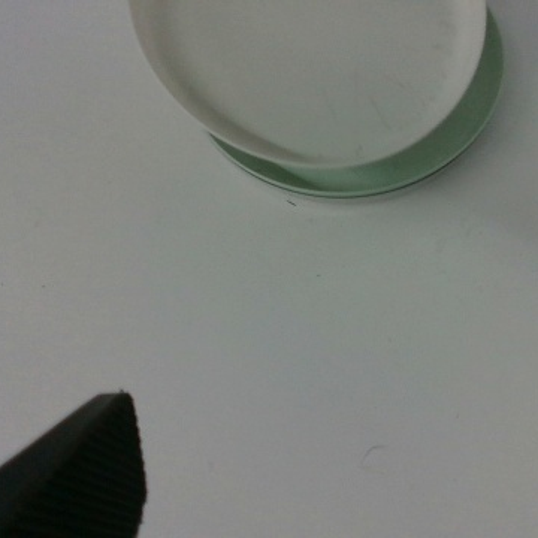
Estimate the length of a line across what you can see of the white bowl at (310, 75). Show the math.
Actual size ≈ 17.6 cm
Edges: (165, 85), (468, 85)
Size in the image = 468 − 165 = 303 px
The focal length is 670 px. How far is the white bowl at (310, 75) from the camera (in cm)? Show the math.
Distance from the camera = focal length × actual size ÷ size in the image = 670 × 17.6 ÷ 303 = 38.9 cm
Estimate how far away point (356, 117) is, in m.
0.400
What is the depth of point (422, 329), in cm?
35.0
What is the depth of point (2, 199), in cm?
38.5
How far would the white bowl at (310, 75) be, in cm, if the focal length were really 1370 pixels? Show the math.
Distance from the camera = focal length × actual size ÷ size in the image = 1370 × 17.6 ÷ 303 = 79.6 cm
